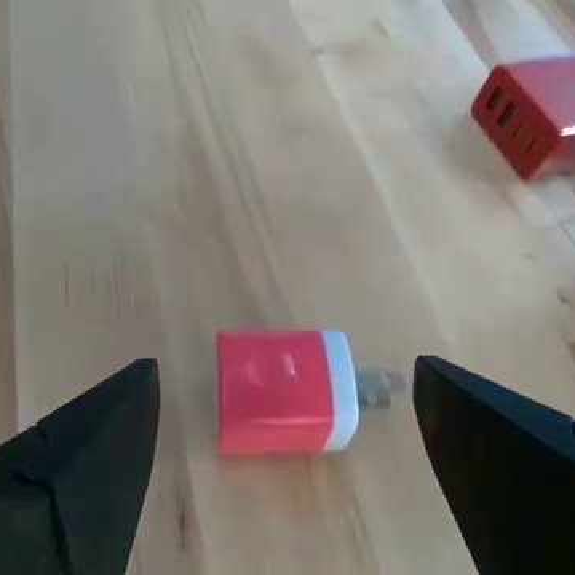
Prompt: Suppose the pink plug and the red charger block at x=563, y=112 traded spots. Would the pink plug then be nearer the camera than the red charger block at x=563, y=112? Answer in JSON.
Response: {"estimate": "no"}

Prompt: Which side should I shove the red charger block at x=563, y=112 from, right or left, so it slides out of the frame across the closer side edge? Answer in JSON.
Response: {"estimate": "left"}

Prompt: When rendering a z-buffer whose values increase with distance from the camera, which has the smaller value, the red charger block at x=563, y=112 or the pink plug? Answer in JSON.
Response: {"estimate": "the pink plug"}

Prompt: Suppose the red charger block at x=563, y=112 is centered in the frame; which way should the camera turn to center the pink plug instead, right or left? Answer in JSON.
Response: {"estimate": "left"}

